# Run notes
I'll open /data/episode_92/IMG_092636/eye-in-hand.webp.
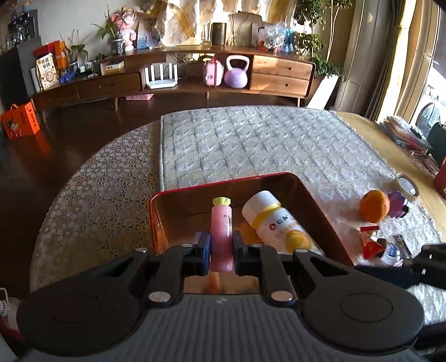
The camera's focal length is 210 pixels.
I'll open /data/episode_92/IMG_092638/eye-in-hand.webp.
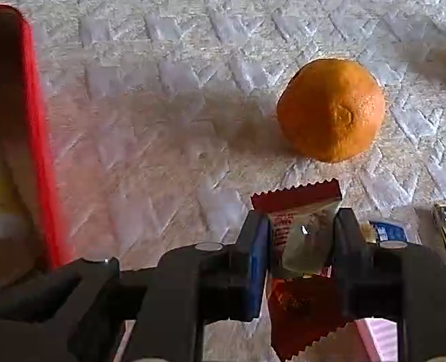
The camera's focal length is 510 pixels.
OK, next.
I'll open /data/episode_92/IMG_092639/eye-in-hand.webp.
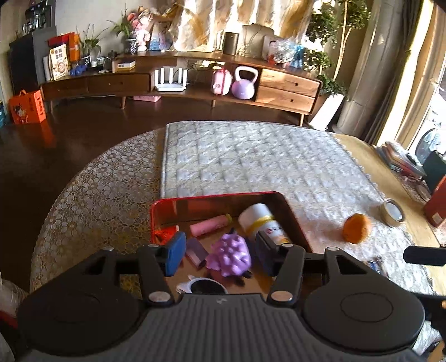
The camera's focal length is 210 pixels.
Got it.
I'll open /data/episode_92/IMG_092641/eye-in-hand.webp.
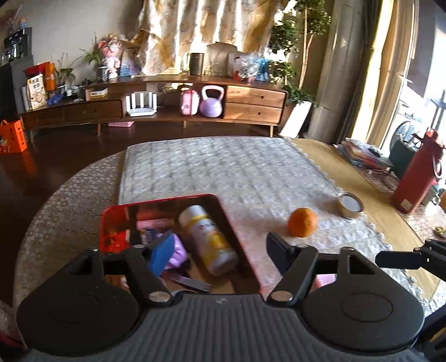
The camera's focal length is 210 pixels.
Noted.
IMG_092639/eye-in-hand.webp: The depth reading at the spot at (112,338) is 38 mm.
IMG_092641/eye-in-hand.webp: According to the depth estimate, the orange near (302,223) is 326 mm from the camera.
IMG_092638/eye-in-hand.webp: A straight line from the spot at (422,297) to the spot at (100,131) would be 212 mm long.
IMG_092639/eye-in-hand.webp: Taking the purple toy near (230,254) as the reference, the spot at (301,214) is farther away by 125 mm.
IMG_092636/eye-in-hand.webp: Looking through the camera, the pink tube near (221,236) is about 131 mm away.
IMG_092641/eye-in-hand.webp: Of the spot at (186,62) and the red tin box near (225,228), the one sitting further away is the spot at (186,62).
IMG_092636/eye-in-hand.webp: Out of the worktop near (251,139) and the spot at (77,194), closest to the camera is the spot at (77,194).
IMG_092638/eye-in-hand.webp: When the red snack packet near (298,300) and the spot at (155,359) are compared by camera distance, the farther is the red snack packet near (298,300).
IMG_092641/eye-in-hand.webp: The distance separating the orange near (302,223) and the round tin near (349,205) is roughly 181 mm.
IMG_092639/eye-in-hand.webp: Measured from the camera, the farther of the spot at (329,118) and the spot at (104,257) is the spot at (329,118).
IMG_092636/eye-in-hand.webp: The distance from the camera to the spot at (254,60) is 1311 mm.
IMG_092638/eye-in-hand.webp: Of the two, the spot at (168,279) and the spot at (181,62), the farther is the spot at (181,62).
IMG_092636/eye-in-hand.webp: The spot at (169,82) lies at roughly 1484 mm from the camera.
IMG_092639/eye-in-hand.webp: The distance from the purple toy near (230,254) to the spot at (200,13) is 1713 mm.
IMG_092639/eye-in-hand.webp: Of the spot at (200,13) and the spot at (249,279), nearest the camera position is the spot at (249,279).
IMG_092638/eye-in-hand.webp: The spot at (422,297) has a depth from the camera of 79 mm.
